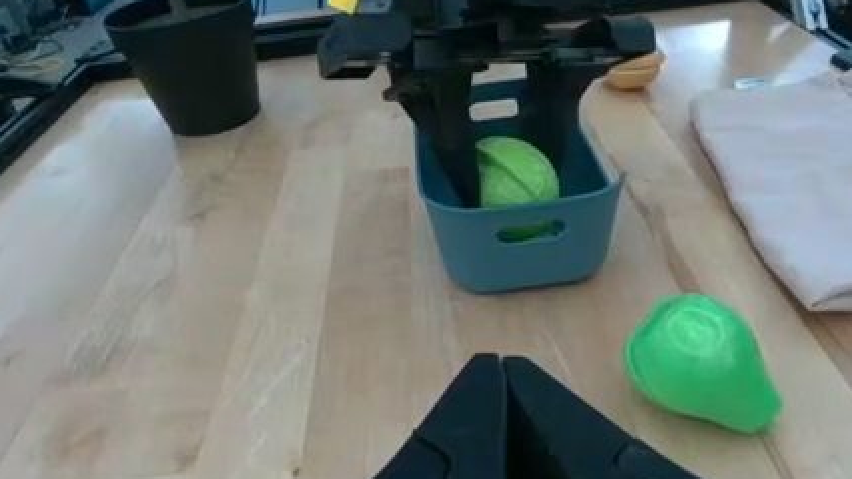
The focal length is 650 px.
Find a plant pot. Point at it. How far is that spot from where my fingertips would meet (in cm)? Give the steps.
Where the fingertips would meet: at (507, 390), depth ~ 11.0 cm
Plant pot: at (191, 53), depth ~ 51.1 cm
Forward = object depth - fingertip depth = 51.1 - 11.0 = 40.1 cm
Right of the fingertips ~ -21.3 cm
Down from the fingertips ~ -19.6 cm
Straight-line distance = sqrt(forward**2 + right**2 + down**2) = sqrt(40.1**2 + (-21.3)**2 + (-19.6)**2) = 49.5 cm
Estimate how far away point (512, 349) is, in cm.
31.4
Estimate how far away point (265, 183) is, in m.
0.483
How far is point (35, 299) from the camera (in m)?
0.396
